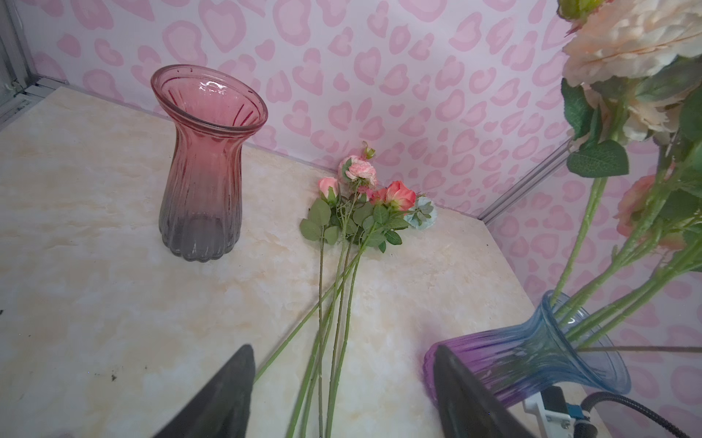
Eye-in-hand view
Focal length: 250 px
What is the separation between the fingertips and the vase located at <218, 111>?
(A) 219.1 cm (B) 54.4 cm (C) 109.2 cm (D) 27.1 cm
Answer:
D
How far is the pink rose located at <327, 183> in front of your fingers, counting only the direction they point?
(A) 93.3 cm (B) 43.2 cm (C) 201.3 cm
Answer:
B
how far do I still have to push forward to be even with the long green artificial rose stem located at <600, 187>
(A) 23.4 cm (B) 15.3 cm (C) 10.0 cm
Answer:
B
For the gripper to line up with the long green artificial rose stem located at <600, 187>, what vertical move in the end effector's frame is needed?
Answer:
up: 0.9 cm
Gripper pointing at the pink rose located at <327, 183> with under 3 cm of offset from its axis?
(A) No (B) Yes
Answer:
A
Quick one: lateral offset from the jaws to the long green artificial rose stem located at <600, 187>?
(A) left: 24.6 cm (B) right: 24.6 cm
Answer:
B
